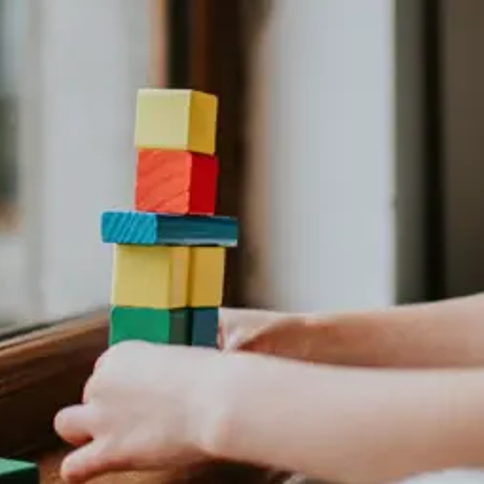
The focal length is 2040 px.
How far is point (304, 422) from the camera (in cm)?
80.0
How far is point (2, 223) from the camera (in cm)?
107.5
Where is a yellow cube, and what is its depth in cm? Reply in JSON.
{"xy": [175, 120], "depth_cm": 86.8}
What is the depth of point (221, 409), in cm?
81.6
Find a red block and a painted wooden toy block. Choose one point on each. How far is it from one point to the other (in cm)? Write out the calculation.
Red block: pixel (175, 183), depth ≈ 86.8 cm
Painted wooden toy block: pixel (167, 228), depth ≈ 86.1 cm
Offset across the image ≈ 2.0 cm
Depth offset = 86.8 − 86.1 = 0.7 cm
Distance = √(offset across the image² + depth offset²) = √(2.0² + 0.7²) = 2.1 cm
